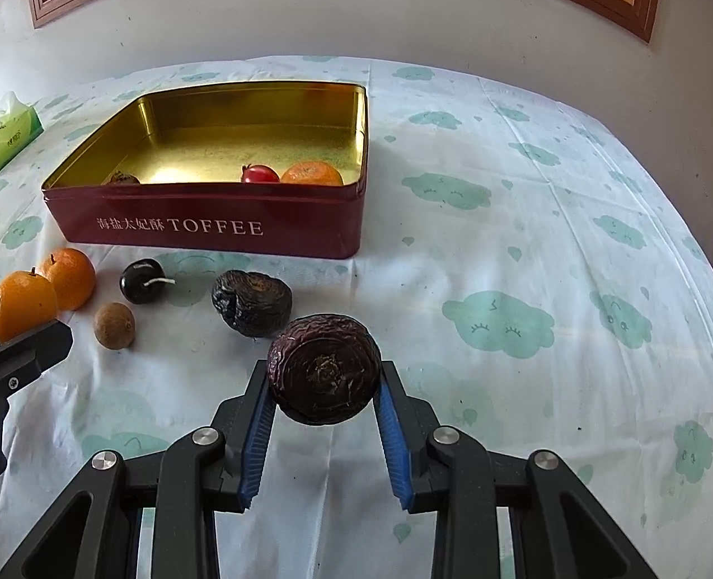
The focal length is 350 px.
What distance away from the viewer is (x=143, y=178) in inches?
9.82

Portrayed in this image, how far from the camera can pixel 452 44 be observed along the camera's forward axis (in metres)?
0.535

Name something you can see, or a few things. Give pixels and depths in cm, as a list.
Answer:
- dark wrinkled passion fruit [324,368]: 10.3 cm
- brown longan [114,325]: 14.0 cm
- dark cherry [142,280]: 16.1 cm
- open red toffee tin [213,230]: 18.8 cm

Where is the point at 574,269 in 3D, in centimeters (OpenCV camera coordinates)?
(16.2, -1.4, 21.8)

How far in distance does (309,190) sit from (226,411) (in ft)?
0.384

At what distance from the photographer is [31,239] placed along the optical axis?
0.196 m

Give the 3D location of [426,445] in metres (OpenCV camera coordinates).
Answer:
(0.018, 0.038, 0.077)

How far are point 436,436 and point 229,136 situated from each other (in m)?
0.316

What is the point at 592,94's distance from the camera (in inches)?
21.26

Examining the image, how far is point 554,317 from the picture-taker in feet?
0.623

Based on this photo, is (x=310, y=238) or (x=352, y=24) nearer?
(x=310, y=238)

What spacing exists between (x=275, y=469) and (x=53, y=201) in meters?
0.230

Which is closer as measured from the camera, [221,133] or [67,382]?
[67,382]

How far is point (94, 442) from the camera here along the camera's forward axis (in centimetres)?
11.8

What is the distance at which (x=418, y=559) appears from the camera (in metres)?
0.107

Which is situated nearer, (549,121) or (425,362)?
(425,362)

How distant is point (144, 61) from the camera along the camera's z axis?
0.568 meters
